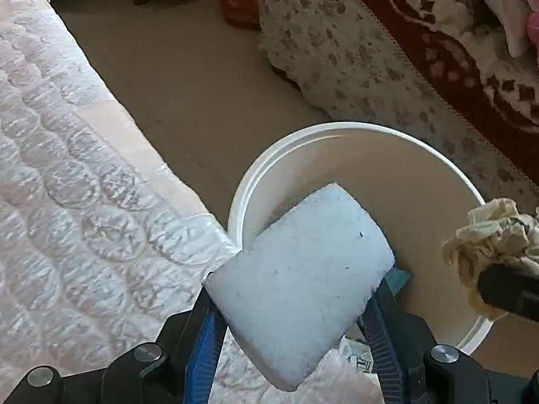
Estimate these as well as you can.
What's the camera's distance to the white foam block?
A. 97mm B. 55mm C. 31mm D. 173mm
A
How about the white foam block, does it exceed 20mm across?
A. No B. Yes
B
